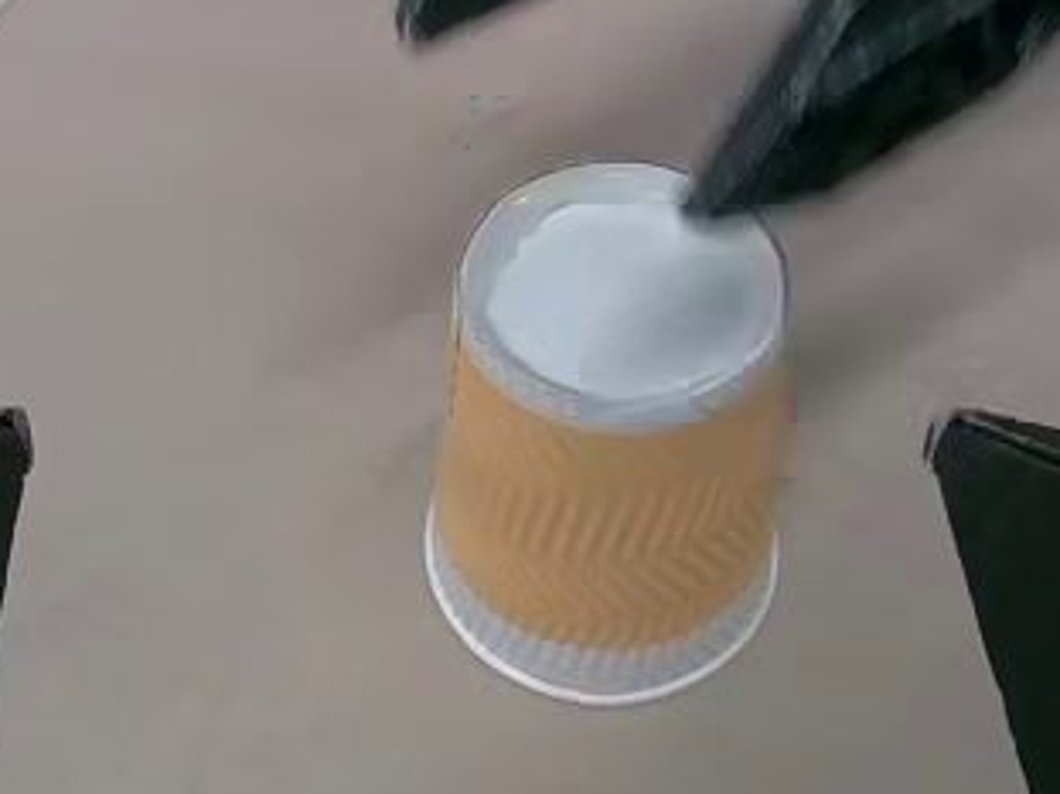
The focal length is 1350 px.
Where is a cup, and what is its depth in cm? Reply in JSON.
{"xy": [601, 540], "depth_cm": 21.6}
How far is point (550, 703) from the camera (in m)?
0.249
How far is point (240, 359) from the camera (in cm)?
30.7
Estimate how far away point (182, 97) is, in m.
0.365
